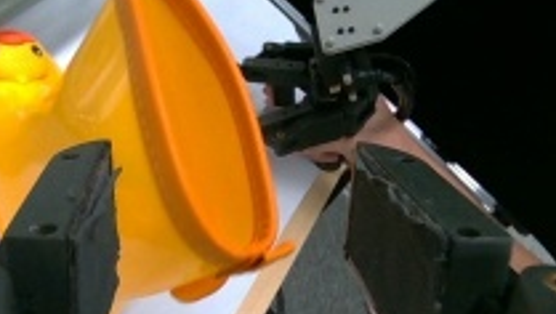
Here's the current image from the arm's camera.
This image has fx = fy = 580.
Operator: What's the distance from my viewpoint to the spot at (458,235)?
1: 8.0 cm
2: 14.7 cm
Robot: 1: 8.0 cm
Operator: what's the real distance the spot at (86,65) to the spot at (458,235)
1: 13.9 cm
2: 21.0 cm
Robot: 2: 21.0 cm
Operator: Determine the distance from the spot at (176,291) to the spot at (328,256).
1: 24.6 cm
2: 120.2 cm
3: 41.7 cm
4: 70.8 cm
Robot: 2: 120.2 cm
